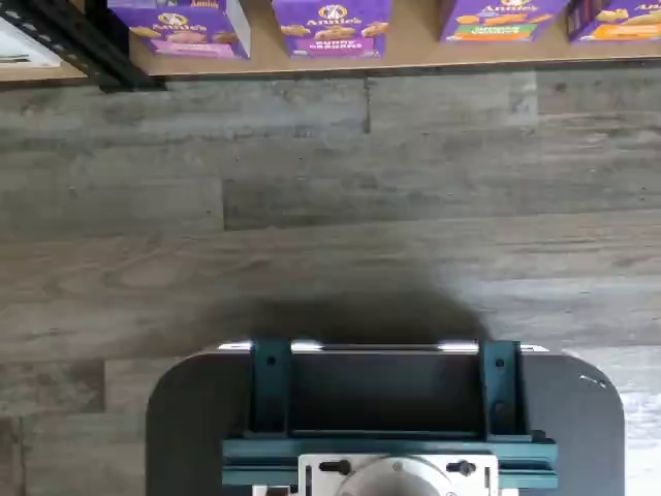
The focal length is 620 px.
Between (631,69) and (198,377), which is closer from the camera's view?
(198,377)

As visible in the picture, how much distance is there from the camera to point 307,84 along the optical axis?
993mm

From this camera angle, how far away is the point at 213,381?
2.160 feet

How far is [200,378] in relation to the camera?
659 millimetres

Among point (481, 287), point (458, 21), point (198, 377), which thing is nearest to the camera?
point (198, 377)

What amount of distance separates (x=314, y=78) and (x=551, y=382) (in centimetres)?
59.7

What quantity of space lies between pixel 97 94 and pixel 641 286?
2.984ft

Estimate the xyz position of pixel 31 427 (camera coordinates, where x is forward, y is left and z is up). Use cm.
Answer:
(99.9, 49.1, -26.8)

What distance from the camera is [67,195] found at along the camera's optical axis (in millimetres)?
1000

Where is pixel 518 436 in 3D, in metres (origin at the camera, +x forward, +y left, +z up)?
(0.589, -0.169, -0.167)

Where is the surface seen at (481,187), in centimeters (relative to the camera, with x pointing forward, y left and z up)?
(98.3, -22.4, 11.3)

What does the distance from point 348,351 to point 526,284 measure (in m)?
0.426

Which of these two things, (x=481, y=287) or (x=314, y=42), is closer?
(x=314, y=42)

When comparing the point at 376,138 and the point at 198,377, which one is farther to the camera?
the point at 376,138

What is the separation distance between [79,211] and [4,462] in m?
0.418

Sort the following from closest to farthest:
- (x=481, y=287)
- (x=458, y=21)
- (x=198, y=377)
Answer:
1. (x=198, y=377)
2. (x=458, y=21)
3. (x=481, y=287)

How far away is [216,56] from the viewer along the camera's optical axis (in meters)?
0.906

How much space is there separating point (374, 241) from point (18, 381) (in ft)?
2.003

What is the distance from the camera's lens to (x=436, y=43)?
918mm

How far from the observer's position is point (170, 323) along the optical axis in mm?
994

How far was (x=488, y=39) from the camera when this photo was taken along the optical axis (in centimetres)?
89.3

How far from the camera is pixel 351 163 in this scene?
98.8 cm

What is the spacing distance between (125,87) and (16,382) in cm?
50.0
